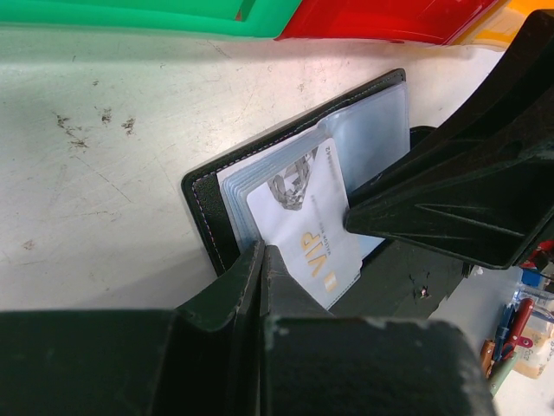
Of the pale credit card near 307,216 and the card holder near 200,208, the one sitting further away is the pale credit card.
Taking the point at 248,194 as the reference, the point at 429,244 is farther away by 3.2 cm.
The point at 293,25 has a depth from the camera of 10.1 cm.
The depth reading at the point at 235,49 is 12.9 cm.
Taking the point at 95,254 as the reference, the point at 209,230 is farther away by 2.6 cm.
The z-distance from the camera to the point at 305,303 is 8.2 cm.
